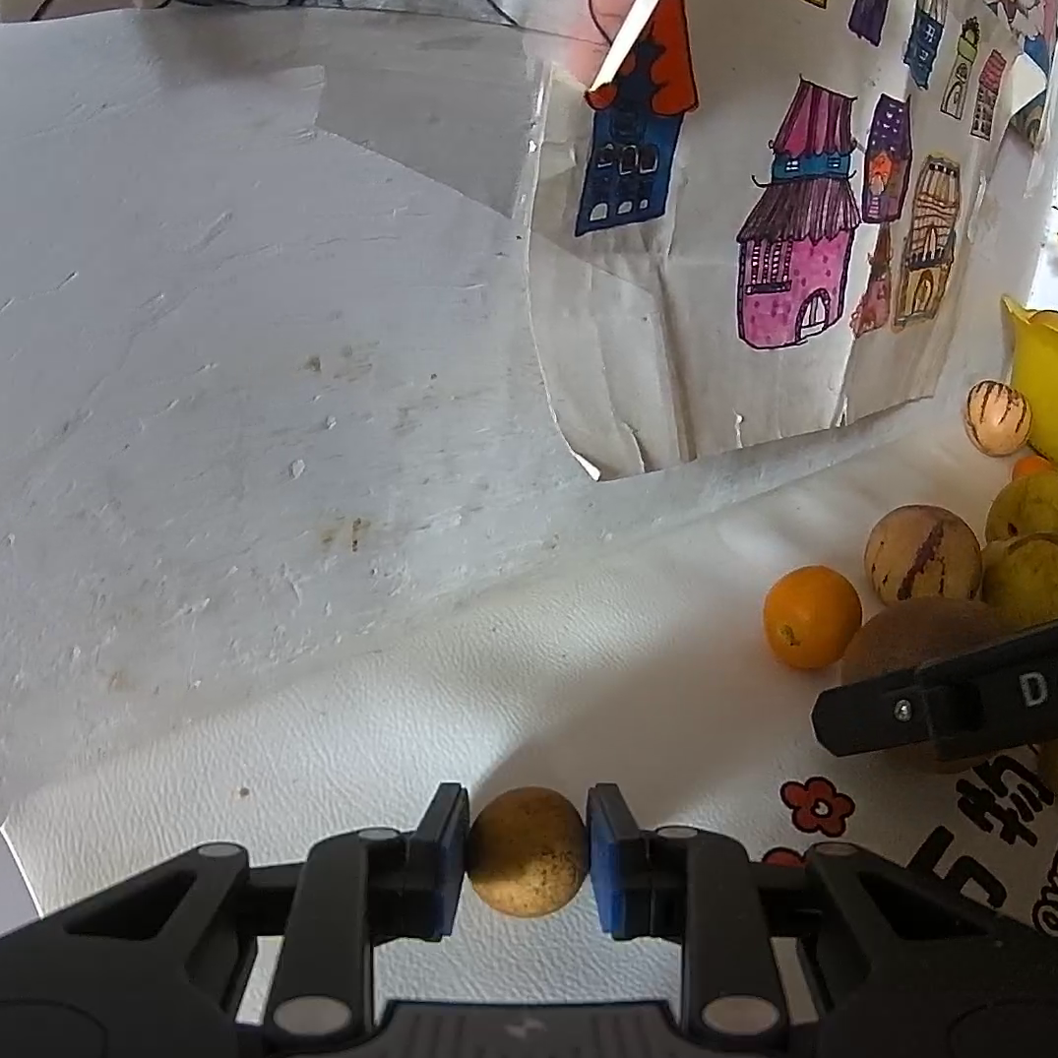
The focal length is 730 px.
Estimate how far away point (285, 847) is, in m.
0.159
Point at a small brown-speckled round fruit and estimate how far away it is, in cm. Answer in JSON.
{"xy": [528, 857], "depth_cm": 13.2}
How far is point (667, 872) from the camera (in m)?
0.103
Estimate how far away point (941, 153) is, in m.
0.276
